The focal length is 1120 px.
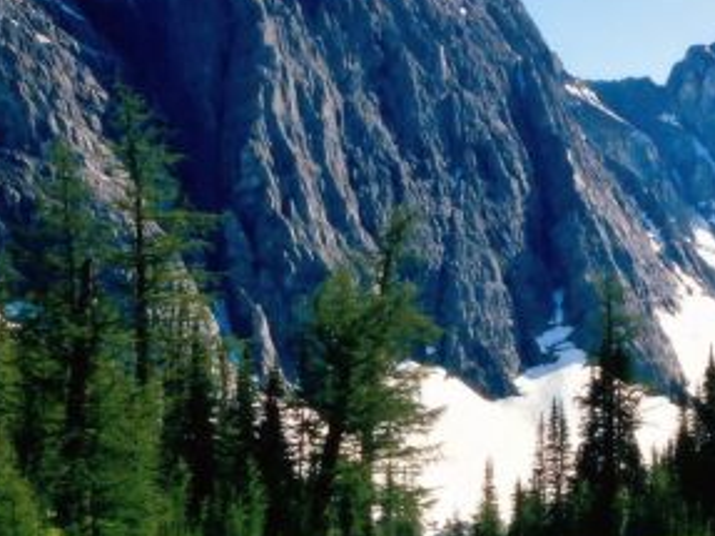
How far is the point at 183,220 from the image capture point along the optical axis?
6560 cm

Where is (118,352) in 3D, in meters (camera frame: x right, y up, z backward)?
(-13.47, -4.81, -63.57)

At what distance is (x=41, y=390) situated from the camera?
6539 cm

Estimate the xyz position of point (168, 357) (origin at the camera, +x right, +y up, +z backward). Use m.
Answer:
(-13.32, -6.36, -79.33)

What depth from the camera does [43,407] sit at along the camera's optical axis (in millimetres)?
65263

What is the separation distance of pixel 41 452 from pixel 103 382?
20.7 ft

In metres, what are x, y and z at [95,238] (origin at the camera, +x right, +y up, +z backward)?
(-14.57, 1.65, -62.87)

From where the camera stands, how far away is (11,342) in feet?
221

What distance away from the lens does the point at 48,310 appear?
2472 inches

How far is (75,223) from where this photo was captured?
205ft

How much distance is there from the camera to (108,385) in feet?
182

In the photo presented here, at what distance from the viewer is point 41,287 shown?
6588 centimetres

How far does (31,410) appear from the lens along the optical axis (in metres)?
65.8

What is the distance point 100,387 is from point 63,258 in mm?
10724
